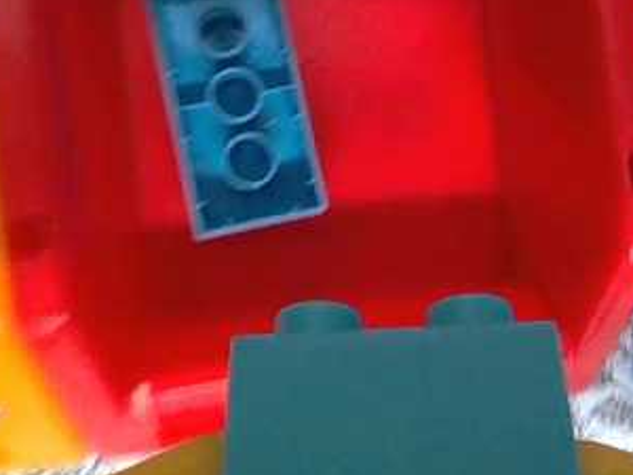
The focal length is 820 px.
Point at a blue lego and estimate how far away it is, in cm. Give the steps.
Pixel: (216, 13)
Opposite edges: (170, 108), (298, 82)
Size in pixels = sqrt((298 - 170)^2 + (108 - 82)^2) = 131 px
Physical size ≈ 3.1 cm
Depth = focal length * physical size / size in pixels = 820 * 3.1 / 131 = 19.4 cm
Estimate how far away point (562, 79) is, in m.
0.181
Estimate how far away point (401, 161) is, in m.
0.226
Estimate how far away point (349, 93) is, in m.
0.223
